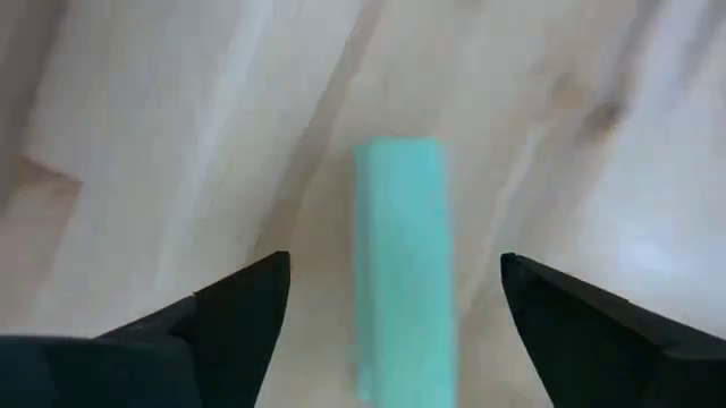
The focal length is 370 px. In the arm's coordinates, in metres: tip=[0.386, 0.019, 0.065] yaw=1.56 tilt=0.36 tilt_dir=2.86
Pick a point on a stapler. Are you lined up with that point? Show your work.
Stapler: at (403, 266)
Spot straight below the gripper: (376, 249)
Error right in the picture: about 0.012 m
Error up in the picture: about -0.008 m
Picture right, in the arm's axes = (cos(yaw), sin(yaw)) = (cos(1.56), sin(1.56)) = (0.011, 1.000)
Picture up, in the arm's axes = (-sin(yaw), cos(yaw)) = (-1.000, 0.011)
Move = error right * picture right + error up * picture up = 0.012 * (0.011, 1.000) + (-0.008) * (-1.000, 0.011) = (0.008, 0.012) m
Goal = tip + move = (0.386, 0.019) + (0.008, 0.012) = (0.394, 0.031) m
Distance to move = sqrt(0.008^2 + 0.012^2) = 0.014 m
Lined up (within 0.02 m)? 0.014 < 0.02, so yes
